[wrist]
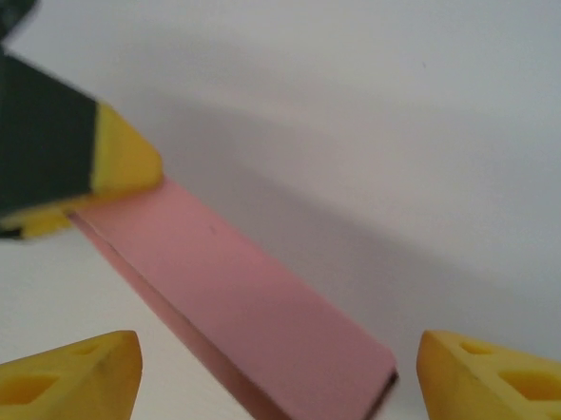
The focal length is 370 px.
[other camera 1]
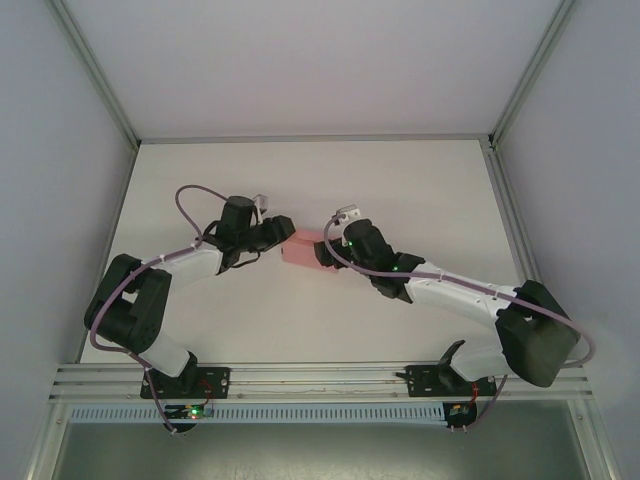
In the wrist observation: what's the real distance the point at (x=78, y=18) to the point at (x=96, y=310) ~37.9cm
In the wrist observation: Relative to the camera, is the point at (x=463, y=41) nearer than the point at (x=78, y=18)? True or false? true
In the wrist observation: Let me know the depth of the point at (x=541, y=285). ~20.6cm
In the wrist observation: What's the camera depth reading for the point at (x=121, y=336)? ~8.5cm
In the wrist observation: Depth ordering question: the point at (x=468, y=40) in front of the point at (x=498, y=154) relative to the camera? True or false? false
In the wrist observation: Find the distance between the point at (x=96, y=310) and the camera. ~23.7cm
